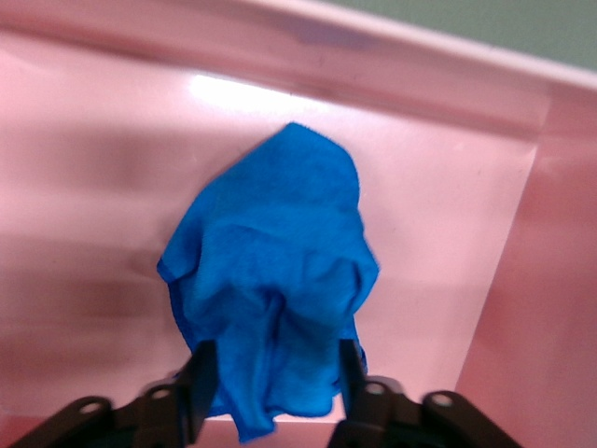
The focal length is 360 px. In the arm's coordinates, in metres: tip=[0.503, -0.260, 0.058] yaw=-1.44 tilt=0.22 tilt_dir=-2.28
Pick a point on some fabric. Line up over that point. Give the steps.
Fabric: at (268, 266)
Spot straight below the gripper: (270, 319)
Gap right in the image ≈ 0.000 m
Gap up in the image ≈ 0.031 m
Image right, in the arm's axes = (cos(yaw), sin(yaw)) = (cos(-1.44), sin(-1.44)) = (0.130, -0.991)
Image up, in the arm's axes = (-sin(yaw), cos(yaw)) = (0.991, 0.130)
Move = gap right × image right + gap up × image up = 0.000 × (0.130, -0.991) + 0.031 × (0.991, 0.130) = (0.031, 0.004) m
New position = tip + move = (0.503, -0.260) + (0.031, 0.004) = (0.534, -0.256) m
Length of the move = √(0.031² + 0.004²) = 0.031 m
Lined up before moving (within 0.02 m)? 0.031 ≥ 0.02, so no
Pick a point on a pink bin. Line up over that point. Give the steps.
Pink bin: at (133, 98)
Spot straight below the gripper: (270, 319)
Gap right in the image ≈ -0.063 m
Gap up in the image ≈ 0.115 m
Image right, in the arm's axes = (cos(yaw), sin(yaw)) = (cos(-1.44), sin(-1.44)) = (0.130, -0.991)
Image up, in the arm's axes = (-sin(yaw), cos(yaw)) = (0.991, 0.130)
Move = gap right × image right + gap up × image up = -0.063 × (0.130, -0.991) + 0.115 × (0.991, 0.130) = (0.106, 0.077) m
New position = tip + move = (0.503, -0.260) + (0.106, 0.077) = (0.609, -0.183) m
Length of the move = √(0.106² + 0.077²) = 0.131 m
Lined up before moving (within 0.02 m)? 0.131 ≥ 0.02, so no
